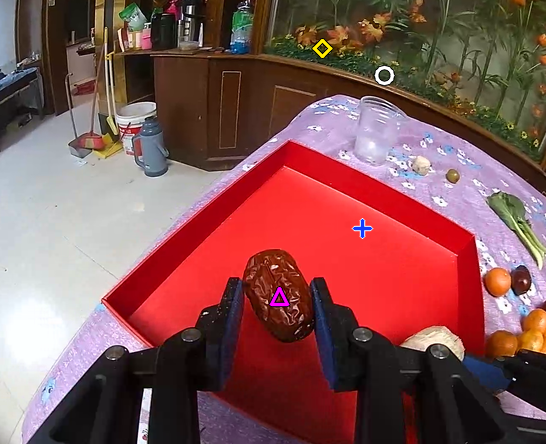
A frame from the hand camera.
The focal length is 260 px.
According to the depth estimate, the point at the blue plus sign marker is 0.239 m from the camera.
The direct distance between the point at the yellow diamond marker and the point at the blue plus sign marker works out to 1.226 m.
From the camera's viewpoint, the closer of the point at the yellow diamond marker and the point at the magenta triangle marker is the point at the magenta triangle marker.
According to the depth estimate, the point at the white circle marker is 1.058 m from the camera.
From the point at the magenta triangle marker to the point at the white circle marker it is 1.340 m.
